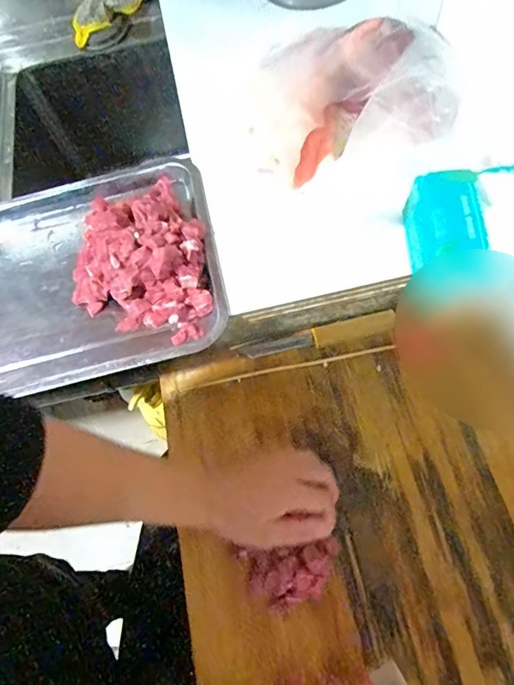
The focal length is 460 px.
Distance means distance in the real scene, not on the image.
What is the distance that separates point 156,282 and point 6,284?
20.4 cm

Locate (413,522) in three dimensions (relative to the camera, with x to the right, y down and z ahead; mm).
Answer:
(151, 174, 444)

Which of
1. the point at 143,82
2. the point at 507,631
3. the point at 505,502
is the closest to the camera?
the point at 507,631

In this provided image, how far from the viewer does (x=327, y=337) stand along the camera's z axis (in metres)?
0.521

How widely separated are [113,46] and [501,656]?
0.907 meters

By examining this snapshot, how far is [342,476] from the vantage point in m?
0.465

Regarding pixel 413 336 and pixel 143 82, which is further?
pixel 143 82

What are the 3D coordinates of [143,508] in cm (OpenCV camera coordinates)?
(-9.1, 13.3, 36.8)

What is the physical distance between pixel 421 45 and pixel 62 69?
1.786 feet

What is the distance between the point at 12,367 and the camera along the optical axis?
0.481m

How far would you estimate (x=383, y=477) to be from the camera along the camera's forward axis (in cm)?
46.2

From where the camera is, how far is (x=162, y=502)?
376 millimetres

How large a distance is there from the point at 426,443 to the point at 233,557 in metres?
0.224

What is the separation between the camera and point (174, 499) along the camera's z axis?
1.254ft

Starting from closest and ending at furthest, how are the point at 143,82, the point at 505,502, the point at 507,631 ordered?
1. the point at 507,631
2. the point at 505,502
3. the point at 143,82

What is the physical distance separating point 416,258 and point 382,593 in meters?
0.321

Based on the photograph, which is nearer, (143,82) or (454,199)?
(454,199)

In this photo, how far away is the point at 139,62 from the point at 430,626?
86.4 centimetres

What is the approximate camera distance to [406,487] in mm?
458

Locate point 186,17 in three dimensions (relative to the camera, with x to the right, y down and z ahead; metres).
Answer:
(-0.102, -0.469, 0.663)

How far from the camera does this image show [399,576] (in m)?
0.426

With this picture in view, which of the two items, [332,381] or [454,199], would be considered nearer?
[454,199]

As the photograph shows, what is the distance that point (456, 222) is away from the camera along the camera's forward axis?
16.21 inches
